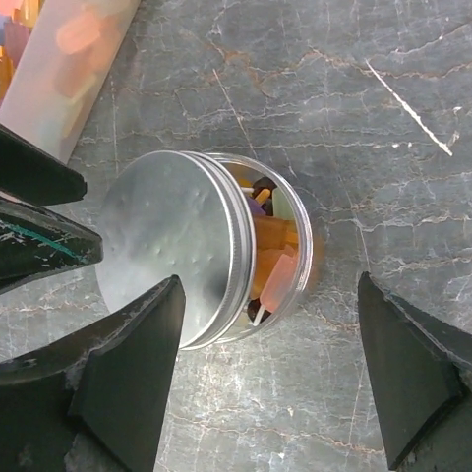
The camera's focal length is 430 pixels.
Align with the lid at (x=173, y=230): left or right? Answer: Confirmed: left.
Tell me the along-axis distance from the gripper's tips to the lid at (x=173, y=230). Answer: The lid at (x=173, y=230): 0.025 m.
